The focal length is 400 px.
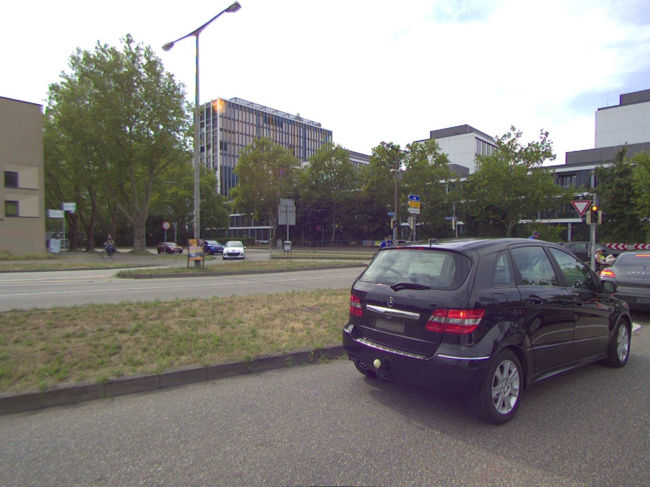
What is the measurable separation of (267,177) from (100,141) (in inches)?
1023

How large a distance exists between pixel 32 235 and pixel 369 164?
3684 centimetres

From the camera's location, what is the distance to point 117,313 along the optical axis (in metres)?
6.16

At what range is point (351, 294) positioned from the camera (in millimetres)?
4252

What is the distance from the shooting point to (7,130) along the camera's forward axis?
40.1 m

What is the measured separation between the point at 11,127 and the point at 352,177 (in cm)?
3750

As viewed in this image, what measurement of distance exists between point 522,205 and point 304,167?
31216mm

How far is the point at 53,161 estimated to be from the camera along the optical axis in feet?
175

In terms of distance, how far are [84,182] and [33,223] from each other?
588 inches

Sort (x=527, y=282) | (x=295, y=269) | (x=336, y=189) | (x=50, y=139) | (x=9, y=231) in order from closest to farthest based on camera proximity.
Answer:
(x=527, y=282) < (x=295, y=269) < (x=9, y=231) < (x=336, y=189) < (x=50, y=139)

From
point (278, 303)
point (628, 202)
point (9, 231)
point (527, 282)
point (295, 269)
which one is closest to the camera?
point (527, 282)

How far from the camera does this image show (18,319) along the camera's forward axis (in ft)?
18.2

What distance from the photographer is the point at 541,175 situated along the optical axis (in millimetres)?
38794

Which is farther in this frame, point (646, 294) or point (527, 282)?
point (646, 294)

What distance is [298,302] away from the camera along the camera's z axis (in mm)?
7756

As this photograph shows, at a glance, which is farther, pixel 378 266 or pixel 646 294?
pixel 646 294

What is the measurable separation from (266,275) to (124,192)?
1470 inches

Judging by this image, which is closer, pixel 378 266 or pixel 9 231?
pixel 378 266

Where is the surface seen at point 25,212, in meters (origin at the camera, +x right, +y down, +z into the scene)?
(-30.08, -2.97, 41.26)

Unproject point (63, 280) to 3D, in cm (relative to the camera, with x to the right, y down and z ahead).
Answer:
(-804, 109, 1254)

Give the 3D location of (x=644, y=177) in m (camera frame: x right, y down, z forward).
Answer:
(27.20, -5.39, 33.27)

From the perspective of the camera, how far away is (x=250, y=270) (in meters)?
17.3

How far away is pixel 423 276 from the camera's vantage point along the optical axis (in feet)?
17.1
